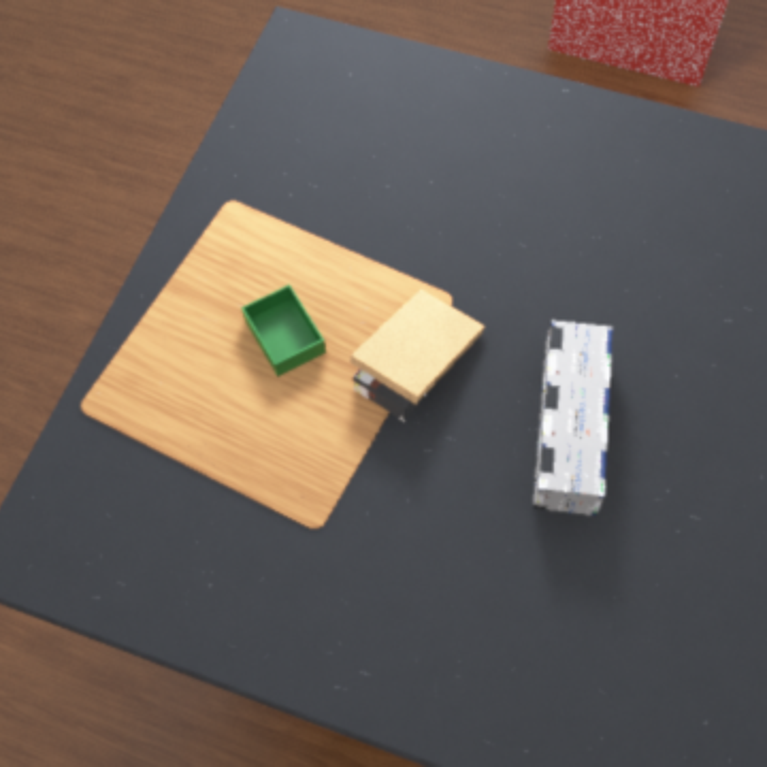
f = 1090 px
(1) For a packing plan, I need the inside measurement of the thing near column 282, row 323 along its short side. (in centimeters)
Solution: 5 cm
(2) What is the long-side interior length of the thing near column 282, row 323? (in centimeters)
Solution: 7 cm
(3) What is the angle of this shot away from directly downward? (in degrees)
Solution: 27 degrees
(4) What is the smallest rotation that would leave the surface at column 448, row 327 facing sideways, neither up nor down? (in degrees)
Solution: 73 degrees
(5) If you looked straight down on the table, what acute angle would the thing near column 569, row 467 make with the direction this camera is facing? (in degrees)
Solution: 10 degrees
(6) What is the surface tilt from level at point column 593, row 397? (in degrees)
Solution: 0 degrees
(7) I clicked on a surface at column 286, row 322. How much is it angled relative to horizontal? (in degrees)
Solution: 0 degrees
